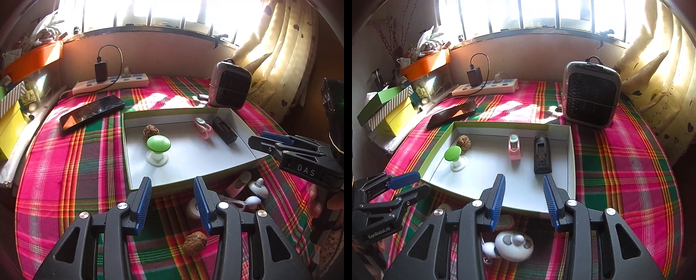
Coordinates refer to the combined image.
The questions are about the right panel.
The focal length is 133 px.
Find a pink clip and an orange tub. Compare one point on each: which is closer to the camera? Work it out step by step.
Pink clip: pixel (514, 148), depth ≈ 21.5 cm
Orange tub: pixel (425, 63), depth ≈ 34.9 cm
Depths: 21.5 < 34.9
Closer: pink clip
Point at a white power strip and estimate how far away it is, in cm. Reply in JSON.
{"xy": [485, 86], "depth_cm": 41.5}
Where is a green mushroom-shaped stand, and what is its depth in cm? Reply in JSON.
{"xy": [454, 156], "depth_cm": 19.8}
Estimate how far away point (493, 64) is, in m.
0.50
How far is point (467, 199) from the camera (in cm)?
14.6
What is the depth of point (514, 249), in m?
0.11
